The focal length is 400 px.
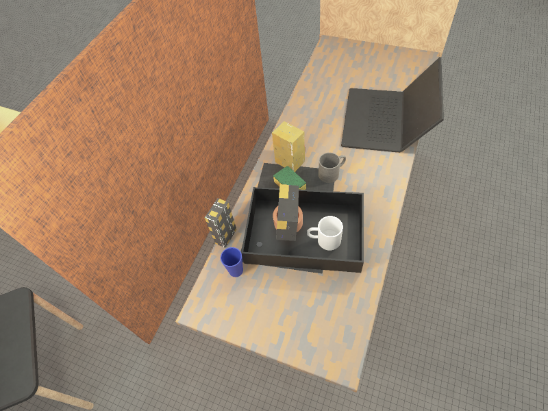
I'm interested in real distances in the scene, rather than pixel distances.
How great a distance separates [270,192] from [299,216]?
5.50 inches

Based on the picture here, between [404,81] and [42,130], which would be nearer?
[42,130]

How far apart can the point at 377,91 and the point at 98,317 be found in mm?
1699

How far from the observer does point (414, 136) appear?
4.833ft

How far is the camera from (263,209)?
4.692ft

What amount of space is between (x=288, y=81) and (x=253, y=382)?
6.594 ft

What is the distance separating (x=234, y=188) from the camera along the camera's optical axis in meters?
2.359

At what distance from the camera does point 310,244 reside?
1.339 meters

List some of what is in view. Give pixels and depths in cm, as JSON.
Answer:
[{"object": "laptop", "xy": [394, 114], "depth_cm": 163.0}, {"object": "box", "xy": [220, 222], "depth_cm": 125.6}, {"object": "sponge", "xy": [289, 178], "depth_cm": 145.5}]

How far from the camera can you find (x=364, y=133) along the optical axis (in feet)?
5.197

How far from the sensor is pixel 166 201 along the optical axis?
5.556ft

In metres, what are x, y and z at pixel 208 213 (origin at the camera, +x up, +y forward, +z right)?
(-0.024, 1.236, -0.203)

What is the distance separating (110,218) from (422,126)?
3.781 ft

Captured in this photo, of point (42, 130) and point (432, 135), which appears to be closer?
point (42, 130)

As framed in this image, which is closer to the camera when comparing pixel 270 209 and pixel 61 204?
pixel 61 204

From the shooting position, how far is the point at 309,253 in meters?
1.321

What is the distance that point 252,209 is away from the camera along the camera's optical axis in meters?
1.377

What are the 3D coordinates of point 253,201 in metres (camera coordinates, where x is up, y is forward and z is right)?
(0.015, 1.381, -0.072)
